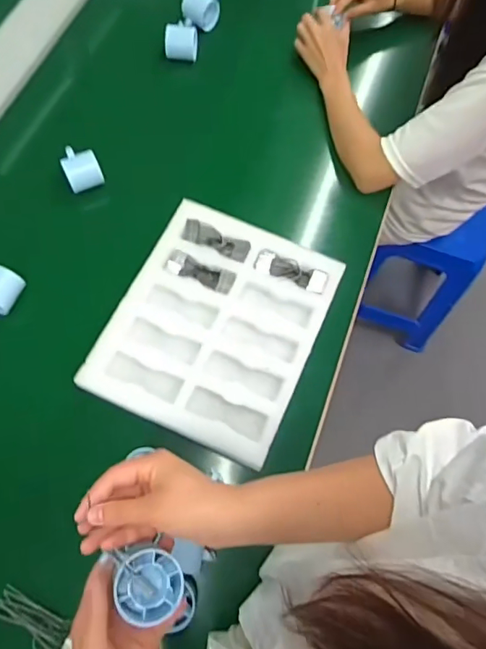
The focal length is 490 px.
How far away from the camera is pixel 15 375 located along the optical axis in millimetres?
962

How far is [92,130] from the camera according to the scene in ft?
2.988

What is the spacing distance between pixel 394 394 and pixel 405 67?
3.183 feet

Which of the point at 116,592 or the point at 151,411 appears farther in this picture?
the point at 151,411

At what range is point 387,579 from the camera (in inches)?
9.91

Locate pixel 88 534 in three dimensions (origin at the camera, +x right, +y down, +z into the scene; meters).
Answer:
(-0.119, 0.162, 0.376)

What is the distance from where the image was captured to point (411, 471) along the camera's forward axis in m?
0.376

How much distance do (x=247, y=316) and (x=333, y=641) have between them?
0.507 metres

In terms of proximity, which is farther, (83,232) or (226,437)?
(83,232)

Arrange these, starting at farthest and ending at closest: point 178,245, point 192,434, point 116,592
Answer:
1. point 178,245
2. point 192,434
3. point 116,592

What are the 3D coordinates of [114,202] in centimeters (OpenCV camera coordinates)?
(-25.6, -24.3, 97.2)

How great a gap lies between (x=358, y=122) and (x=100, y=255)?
0.546 metres

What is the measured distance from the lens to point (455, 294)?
4.194 feet

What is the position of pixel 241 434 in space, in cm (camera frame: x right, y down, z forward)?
(-0.1, 14.8, 66.1)

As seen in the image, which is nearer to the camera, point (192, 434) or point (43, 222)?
point (192, 434)

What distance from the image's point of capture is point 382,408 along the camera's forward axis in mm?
1635

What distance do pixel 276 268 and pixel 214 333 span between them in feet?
0.475

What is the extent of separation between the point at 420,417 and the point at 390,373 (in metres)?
0.166

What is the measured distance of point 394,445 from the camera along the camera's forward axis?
402 millimetres

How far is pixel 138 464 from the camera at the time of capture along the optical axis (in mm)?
385

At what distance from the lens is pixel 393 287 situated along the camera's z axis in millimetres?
1601

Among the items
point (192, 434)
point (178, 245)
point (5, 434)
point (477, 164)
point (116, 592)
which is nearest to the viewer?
point (116, 592)

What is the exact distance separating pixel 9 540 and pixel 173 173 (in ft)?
2.793
